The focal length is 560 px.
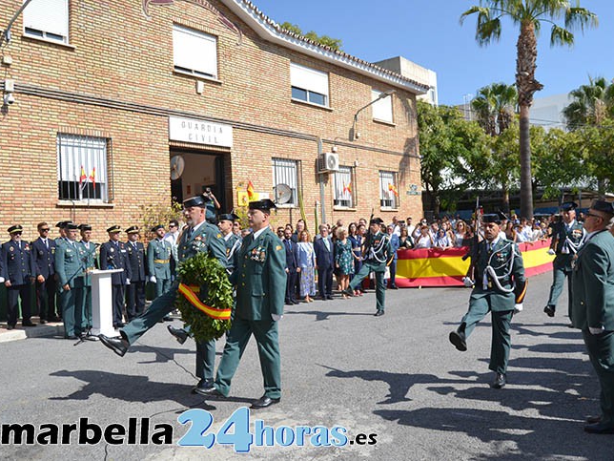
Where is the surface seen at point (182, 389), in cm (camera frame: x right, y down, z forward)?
(-135, 173, 610)

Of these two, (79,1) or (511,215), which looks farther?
(511,215)

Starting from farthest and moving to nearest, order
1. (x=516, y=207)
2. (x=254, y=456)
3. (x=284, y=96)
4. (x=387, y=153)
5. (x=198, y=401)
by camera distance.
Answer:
(x=516, y=207), (x=387, y=153), (x=284, y=96), (x=198, y=401), (x=254, y=456)

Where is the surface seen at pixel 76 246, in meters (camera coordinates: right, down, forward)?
(-4.25, 0.30, 10.35)

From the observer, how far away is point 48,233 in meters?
11.9

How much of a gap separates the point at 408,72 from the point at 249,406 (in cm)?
4726

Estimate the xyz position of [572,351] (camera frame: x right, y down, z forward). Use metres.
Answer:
(3.53, 1.61, 7.36)

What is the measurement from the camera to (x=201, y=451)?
441 centimetres

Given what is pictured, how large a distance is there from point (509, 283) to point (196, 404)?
3.59m

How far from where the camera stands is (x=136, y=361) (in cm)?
755

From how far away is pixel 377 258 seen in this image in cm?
1181

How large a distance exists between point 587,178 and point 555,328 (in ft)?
86.5

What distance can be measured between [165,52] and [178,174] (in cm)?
329

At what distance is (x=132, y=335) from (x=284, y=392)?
169cm

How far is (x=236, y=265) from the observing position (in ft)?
19.8

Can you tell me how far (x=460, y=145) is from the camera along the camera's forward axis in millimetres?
30342

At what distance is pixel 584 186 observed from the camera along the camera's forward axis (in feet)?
108

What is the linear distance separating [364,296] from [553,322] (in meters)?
5.79

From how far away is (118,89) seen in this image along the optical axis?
1392cm

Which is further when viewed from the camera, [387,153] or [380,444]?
[387,153]

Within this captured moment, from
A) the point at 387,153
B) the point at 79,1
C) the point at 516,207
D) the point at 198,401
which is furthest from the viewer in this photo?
the point at 516,207

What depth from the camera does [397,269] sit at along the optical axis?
16445 mm
